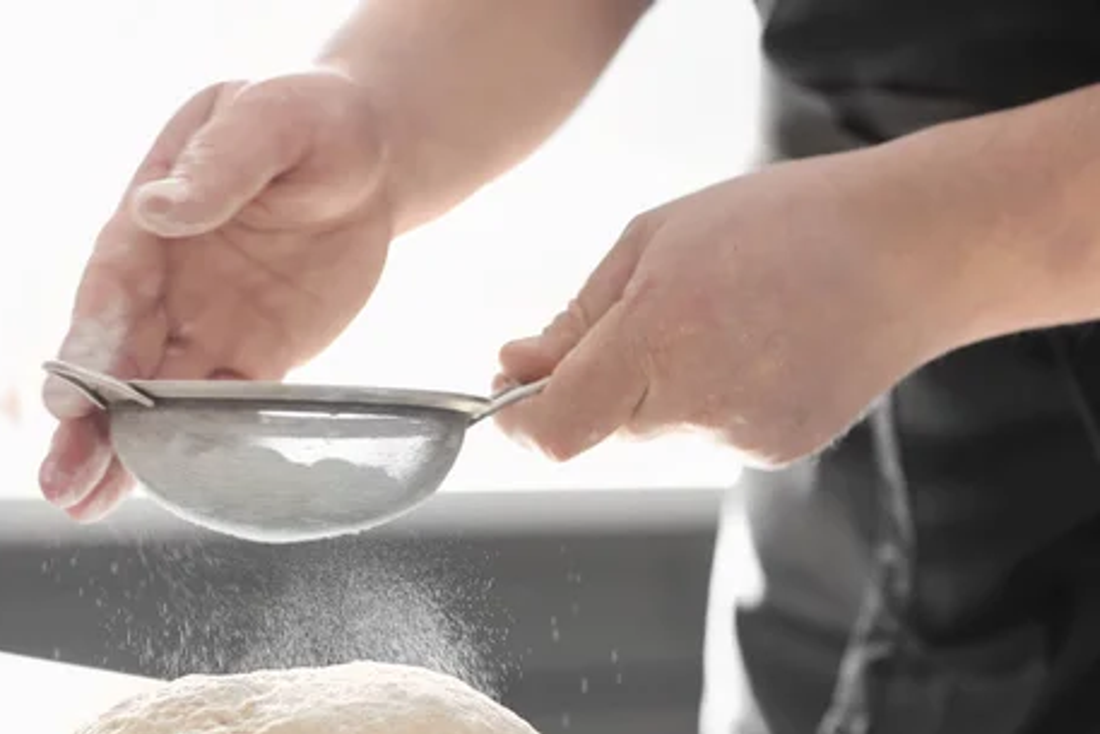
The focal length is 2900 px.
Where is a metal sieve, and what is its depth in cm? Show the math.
Position in the image: (285, 448)
Opposite edges: (44, 367), (535, 391)
Apparent span = √((535 − 44)² + (391 − 367)²) = 492 px
Physical span ≈ 16.1 cm
Distance from the camera = focal length × physical span / apparent span = 2900 × 16.1 / 492 = 94.9 cm
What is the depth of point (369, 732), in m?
0.875
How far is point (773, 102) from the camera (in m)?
1.202
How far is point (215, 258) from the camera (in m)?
1.101
